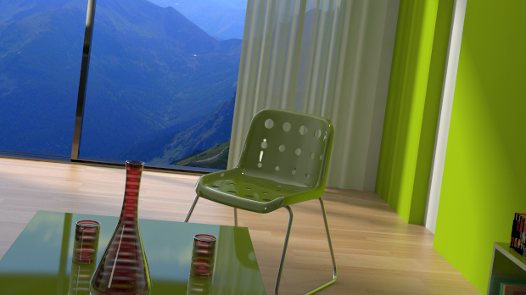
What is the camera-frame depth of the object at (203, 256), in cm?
239.9
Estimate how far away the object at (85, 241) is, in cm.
239.1
